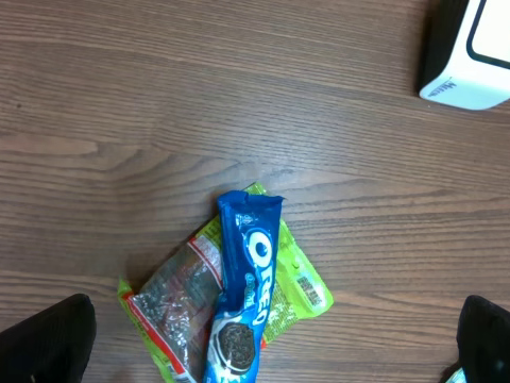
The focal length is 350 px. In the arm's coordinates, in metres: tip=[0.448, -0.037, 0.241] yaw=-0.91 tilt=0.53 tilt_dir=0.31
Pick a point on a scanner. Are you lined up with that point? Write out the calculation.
Scanner: pixel (488, 48)
Spot straight below the gripper: (222, 240)
Gap right in the image ≈ 0.241 m
Gap up in the image ≈ 0.179 m
Image right, in the arm's axes = (cos(yaw), sin(yaw)) = (cos(-0.91), sin(-0.91)) = (0.614, -0.790)
Image up, in the arm's axes = (-sin(yaw), cos(yaw)) = (0.790, 0.614)
Move = gap right × image right + gap up × image up = 0.241 × (0.614, -0.790) + 0.179 × (0.790, 0.614) = (0.289, -0.080) m
Goal = tip + move = (0.448, -0.037) + (0.289, -0.080) = (0.737, -0.117) m
Distance to move = √(0.289² + (-0.080)²) = 0.300 m
Lined up (within 0.02 m)? 0.300 ≥ 0.02, so no
